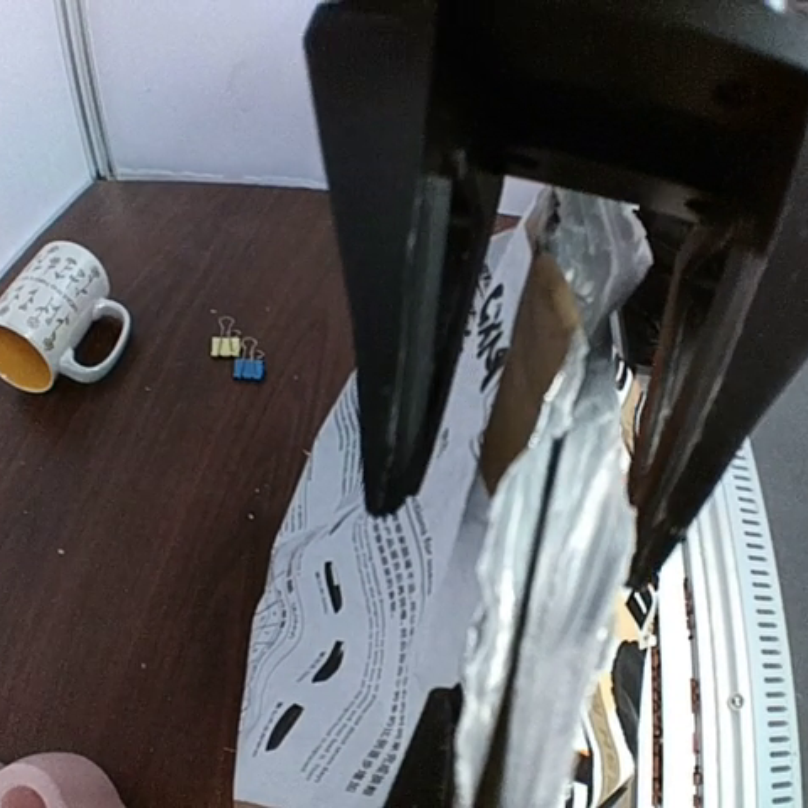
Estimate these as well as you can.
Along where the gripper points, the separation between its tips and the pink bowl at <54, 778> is 4.6 cm.
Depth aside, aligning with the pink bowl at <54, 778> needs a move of 22.0 cm to the left and 17.5 cm down.
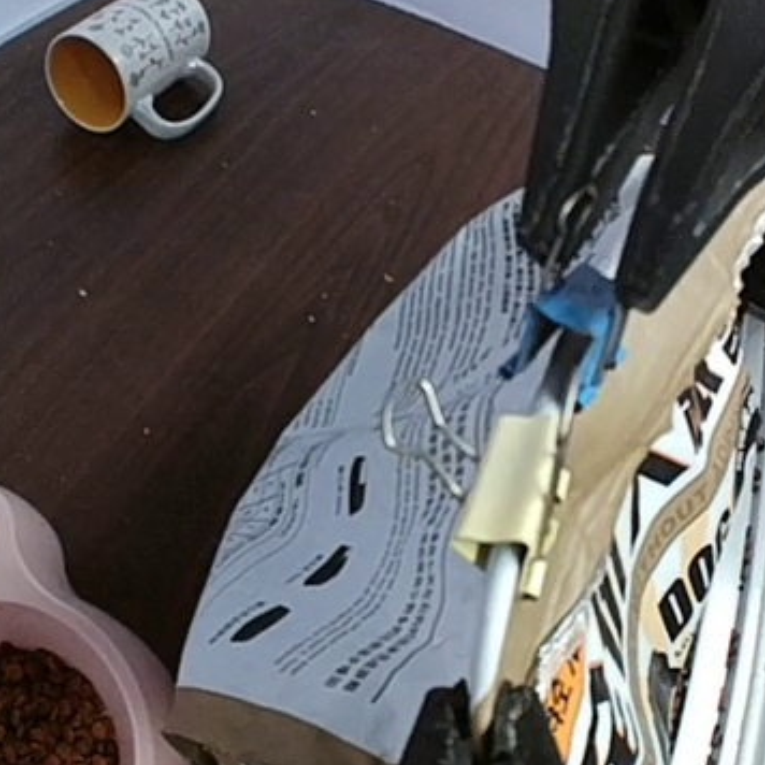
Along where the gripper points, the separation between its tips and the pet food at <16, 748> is 7.3 cm.
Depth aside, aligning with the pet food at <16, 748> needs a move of 19.1 cm to the left and 15.9 cm down.
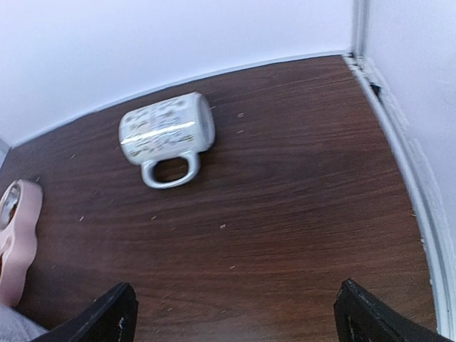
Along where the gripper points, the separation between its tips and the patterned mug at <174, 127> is 24.0 cm.
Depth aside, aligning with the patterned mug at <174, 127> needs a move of 7.6 cm to the left and 1.3 cm up.
